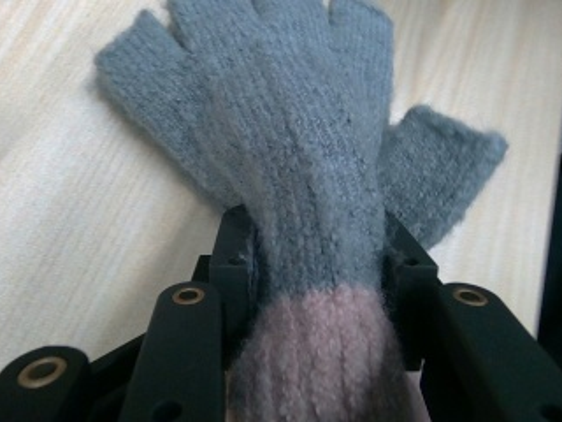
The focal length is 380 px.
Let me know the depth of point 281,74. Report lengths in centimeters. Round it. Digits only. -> 10
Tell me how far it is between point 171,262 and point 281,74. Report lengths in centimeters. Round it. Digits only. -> 6
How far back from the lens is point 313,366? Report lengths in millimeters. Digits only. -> 73
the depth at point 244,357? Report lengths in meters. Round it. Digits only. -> 0.08
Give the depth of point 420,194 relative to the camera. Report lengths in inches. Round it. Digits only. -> 5
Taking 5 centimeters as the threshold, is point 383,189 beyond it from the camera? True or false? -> true
